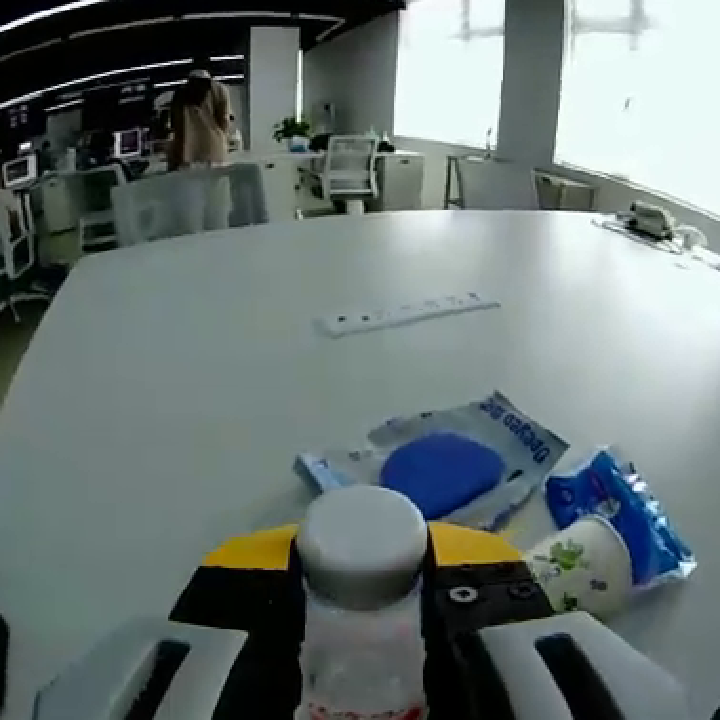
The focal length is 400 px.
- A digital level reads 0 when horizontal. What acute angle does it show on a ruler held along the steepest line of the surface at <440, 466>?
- approximately 3 deg
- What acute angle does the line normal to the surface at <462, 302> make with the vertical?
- approximately 0 deg
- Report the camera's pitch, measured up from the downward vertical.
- approximately 56 deg
